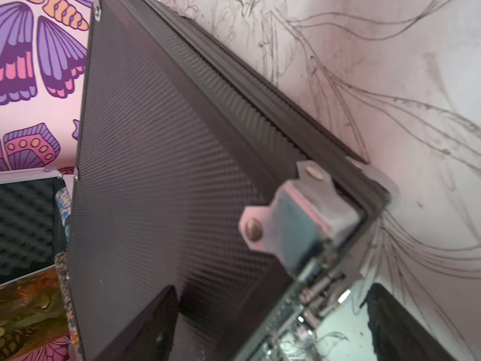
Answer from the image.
need to line up on the silver latch @ (308, 218), how much each way
(Unit: centimeters) Tell me briefly.
0.8 centimetres to the right and 5.2 centimetres up, roughly.
